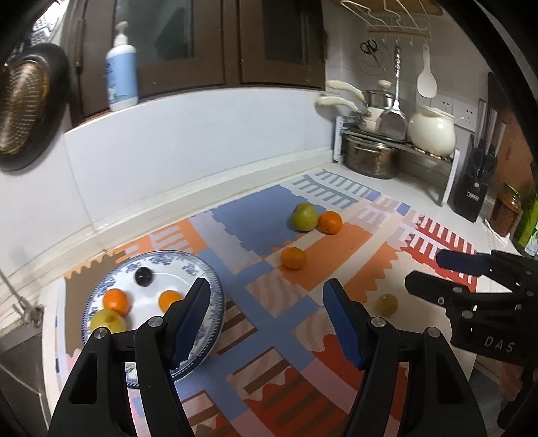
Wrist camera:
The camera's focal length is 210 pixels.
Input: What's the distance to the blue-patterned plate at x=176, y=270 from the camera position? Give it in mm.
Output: Roughly 275 millimetres from the viewpoint.
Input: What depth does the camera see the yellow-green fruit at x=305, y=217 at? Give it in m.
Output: It's 0.33 metres away.
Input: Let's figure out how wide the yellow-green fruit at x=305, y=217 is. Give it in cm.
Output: Around 4 centimetres, I'd say.
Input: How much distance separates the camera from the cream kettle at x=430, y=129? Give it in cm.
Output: It's about 36 centimetres away.
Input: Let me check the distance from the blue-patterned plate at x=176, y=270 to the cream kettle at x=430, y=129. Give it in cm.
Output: I'd say 64 centimetres.
